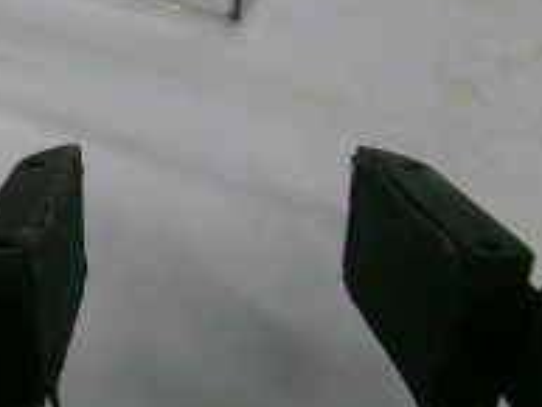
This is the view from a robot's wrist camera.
Prompt: Estimate how far from the lens the spot at pixel (214, 35) is.
[A] 135.2 centimetres
[B] 34.3 centimetres
[C] 68.1 centimetres
[D] 17.3 centimetres
Response: D

Prompt: Kindly provide the distance between the spot at pixel (290, 60) and the spot at pixel (29, 88).
[A] 1.7 centimetres
[B] 4.4 centimetres
[C] 2.8 centimetres
[D] 7.2 centimetres
Response: D

Prompt: hey which is further back, the spot at pixel (144, 206) or the spot at pixel (290, 60)
[A] the spot at pixel (290, 60)
[B] the spot at pixel (144, 206)
Response: A

Prompt: distance camera the spot at pixel (161, 284)
[A] 13.0 centimetres
[B] 44.2 centimetres
[C] 23.9 centimetres
Response: A

Prompt: Tell me the distance from the camera to the spot at pixel (29, 88).
[A] 47.7 centimetres
[B] 15.4 centimetres
[C] 27.1 centimetres
Response: B

Prompt: Find the distance between the spot at pixel (518, 186) and the camera.
[A] 23.2 centimetres
[B] 15.7 centimetres
[C] 10.6 centimetres
Response: B

Prompt: Give me the range from the camera to the spot at pixel (324, 183).
[A] 37.6 centimetres
[B] 15.0 centimetres
[C] 23.8 centimetres
Response: B

